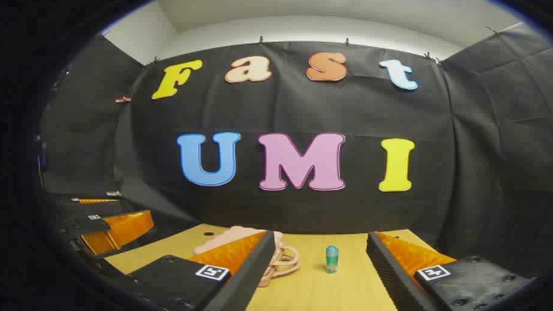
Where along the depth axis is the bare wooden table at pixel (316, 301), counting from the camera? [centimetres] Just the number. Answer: 30.6
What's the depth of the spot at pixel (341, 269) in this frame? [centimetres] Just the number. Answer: 46.4
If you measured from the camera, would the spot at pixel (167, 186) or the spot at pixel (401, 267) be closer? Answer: spot at pixel (401, 267)
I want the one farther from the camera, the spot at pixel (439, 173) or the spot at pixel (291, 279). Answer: spot at pixel (439, 173)
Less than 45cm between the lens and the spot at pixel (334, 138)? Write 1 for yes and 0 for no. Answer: 0
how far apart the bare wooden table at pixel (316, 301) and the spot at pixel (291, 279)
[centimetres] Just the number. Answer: 13.9
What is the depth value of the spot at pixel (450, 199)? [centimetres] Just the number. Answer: 59.9
